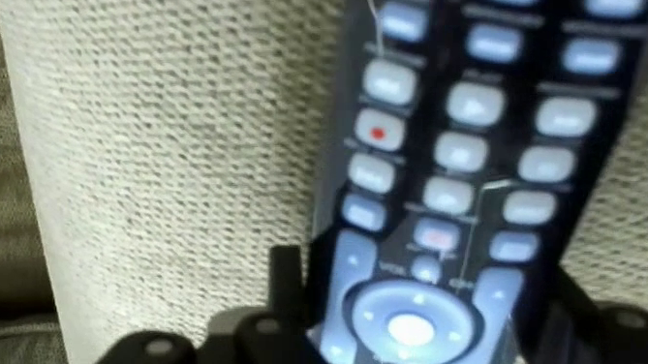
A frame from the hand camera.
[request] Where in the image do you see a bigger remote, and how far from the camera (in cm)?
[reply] (459,151), 12.3 cm
